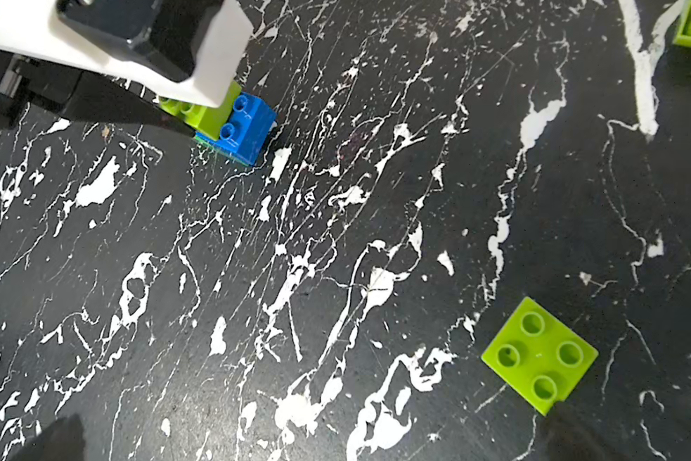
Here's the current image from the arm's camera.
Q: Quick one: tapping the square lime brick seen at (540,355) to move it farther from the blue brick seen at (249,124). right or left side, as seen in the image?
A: Left.
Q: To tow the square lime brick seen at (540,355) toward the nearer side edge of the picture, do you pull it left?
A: No.
